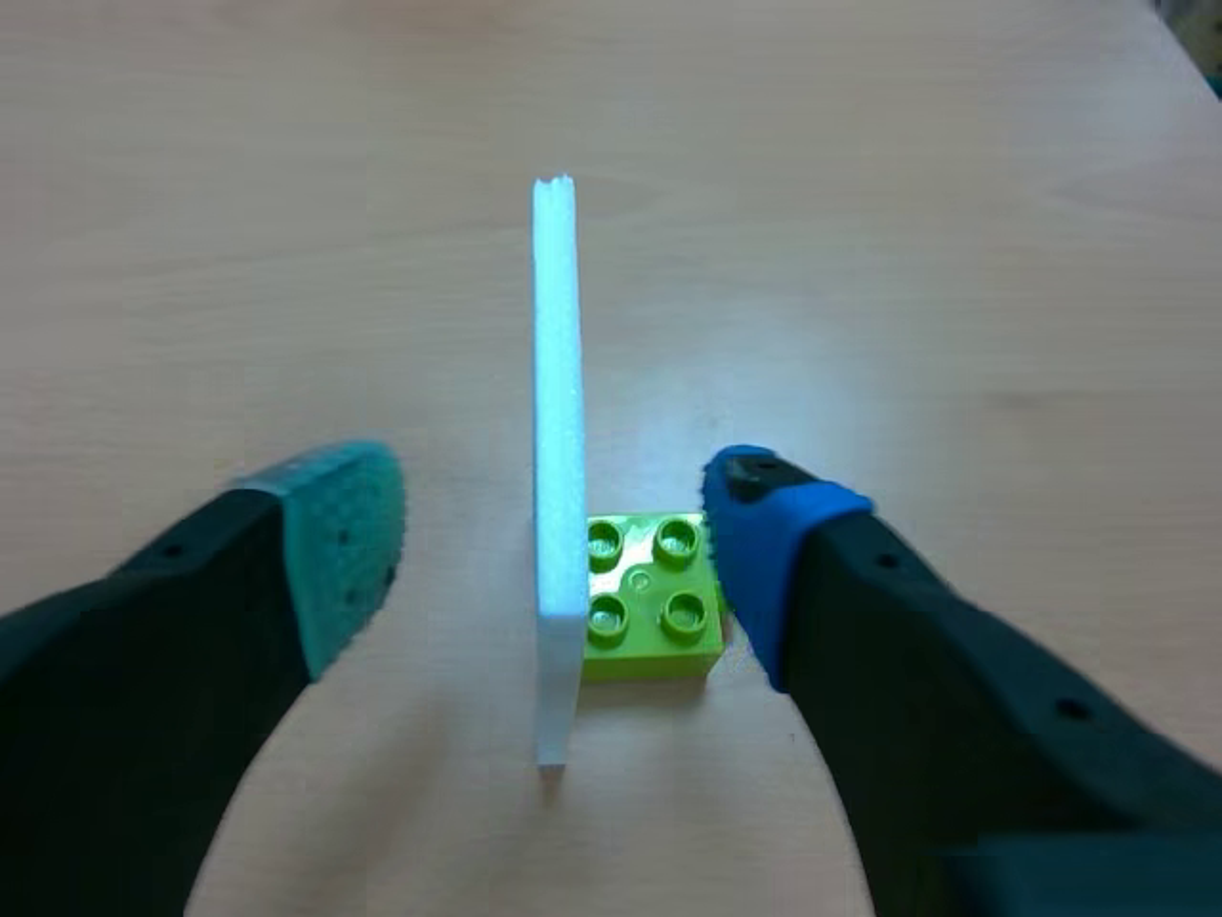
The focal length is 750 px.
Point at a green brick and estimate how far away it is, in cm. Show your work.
Position in the image: (655, 597)
Opposite edges: (653, 514), (653, 677)
Apparent size = 677 - 514 = 163 px
Real size ≈ 3.5 cm
Depth = focal length · real size / apparent size = 750 · 3.5 / 163 = 16.1 cm
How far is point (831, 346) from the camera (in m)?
0.223
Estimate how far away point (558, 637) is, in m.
0.083
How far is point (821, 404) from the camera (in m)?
0.213
